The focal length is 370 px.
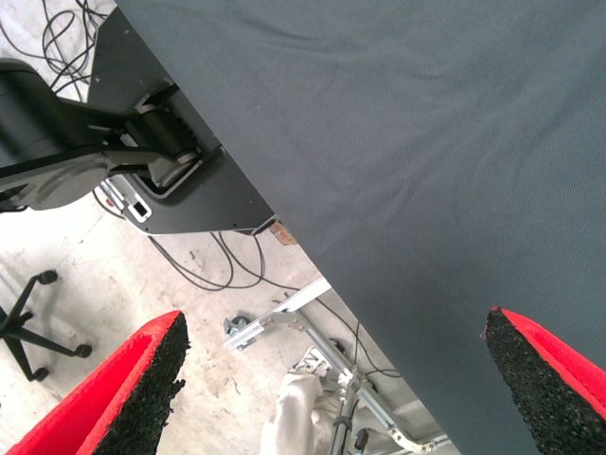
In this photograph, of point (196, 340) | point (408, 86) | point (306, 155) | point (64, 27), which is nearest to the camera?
point (408, 86)

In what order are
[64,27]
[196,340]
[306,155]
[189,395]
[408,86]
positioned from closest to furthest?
1. [408,86]
2. [306,155]
3. [64,27]
4. [196,340]
5. [189,395]

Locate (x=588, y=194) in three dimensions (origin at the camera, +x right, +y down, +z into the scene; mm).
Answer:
(167, -23, 212)

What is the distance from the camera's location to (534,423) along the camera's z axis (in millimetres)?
78

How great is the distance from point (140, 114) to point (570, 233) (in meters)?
0.885

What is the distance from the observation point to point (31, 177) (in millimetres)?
434

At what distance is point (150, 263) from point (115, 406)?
1656 mm

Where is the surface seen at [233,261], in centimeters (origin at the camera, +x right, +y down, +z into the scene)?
(-28.3, 10.9, 145.6)

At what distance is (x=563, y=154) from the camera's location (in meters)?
0.208

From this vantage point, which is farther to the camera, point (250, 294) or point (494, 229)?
point (250, 294)

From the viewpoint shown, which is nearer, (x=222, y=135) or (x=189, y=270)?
(x=222, y=135)

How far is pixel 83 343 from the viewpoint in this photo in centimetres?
192.2

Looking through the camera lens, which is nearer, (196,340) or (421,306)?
(421,306)

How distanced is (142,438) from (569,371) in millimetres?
86

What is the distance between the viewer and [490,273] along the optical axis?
0.792 ft

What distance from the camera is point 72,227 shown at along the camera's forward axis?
5.374 ft

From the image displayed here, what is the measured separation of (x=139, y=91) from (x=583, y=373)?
1.047 m

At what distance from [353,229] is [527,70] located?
5.37 inches

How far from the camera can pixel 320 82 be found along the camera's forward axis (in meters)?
0.228

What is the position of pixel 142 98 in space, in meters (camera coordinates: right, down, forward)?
(-0.401, -0.335, 0.896)

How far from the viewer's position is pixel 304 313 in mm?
1414

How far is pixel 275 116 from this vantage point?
0.793ft

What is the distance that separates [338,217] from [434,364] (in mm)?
134
